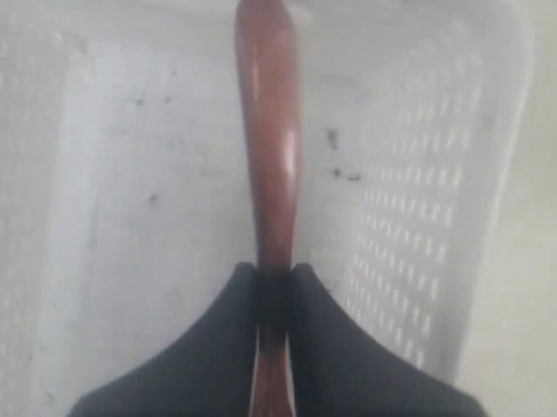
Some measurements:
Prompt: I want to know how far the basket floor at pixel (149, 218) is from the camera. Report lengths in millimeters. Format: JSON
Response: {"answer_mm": 197}

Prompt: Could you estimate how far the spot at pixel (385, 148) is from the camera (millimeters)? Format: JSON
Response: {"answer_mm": 195}

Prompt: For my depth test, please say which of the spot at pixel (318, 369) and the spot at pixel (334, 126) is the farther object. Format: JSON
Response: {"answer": "spot at pixel (334, 126)"}

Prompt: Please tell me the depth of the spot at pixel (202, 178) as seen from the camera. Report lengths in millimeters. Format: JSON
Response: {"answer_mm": 196}

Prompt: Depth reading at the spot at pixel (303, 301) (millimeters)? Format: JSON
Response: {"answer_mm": 93}

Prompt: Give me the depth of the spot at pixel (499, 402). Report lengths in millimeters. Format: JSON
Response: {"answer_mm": 218}

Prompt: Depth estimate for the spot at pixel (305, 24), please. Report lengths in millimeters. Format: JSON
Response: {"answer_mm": 178}

